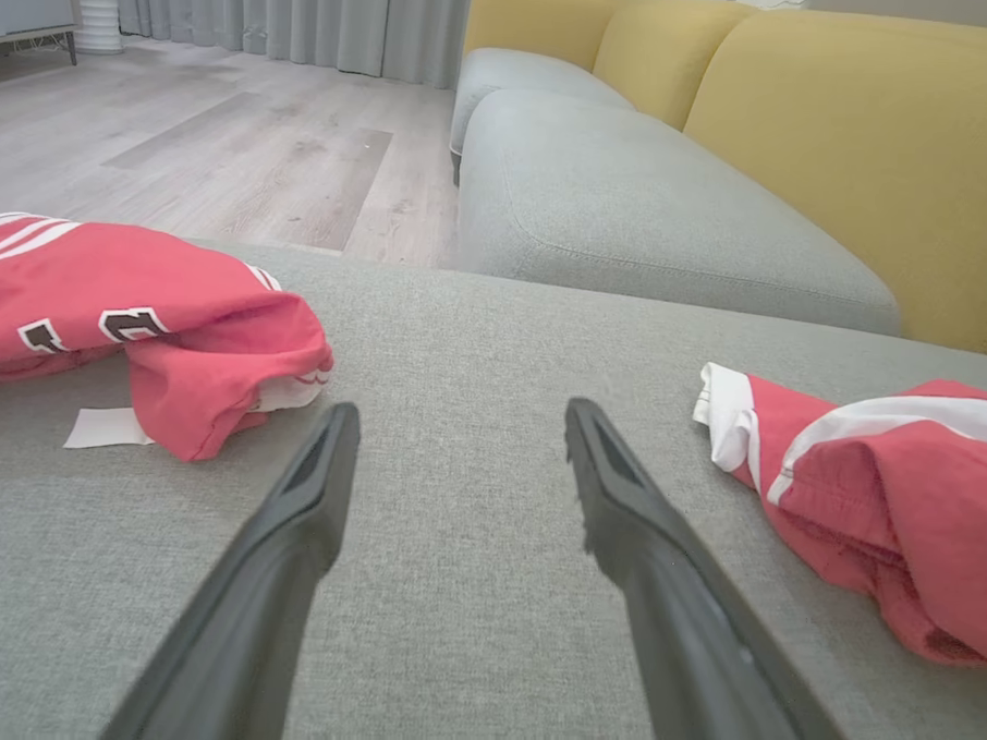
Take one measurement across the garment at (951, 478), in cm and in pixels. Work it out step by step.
Real span ≈ 10.3 cm
Edge pixels: (901, 640), (979, 391)
Span in the image = √((979 − 901)² + (640 − 391)²) = 261 px
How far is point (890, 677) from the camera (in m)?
0.197
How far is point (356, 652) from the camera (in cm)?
17.9
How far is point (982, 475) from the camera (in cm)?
17.0
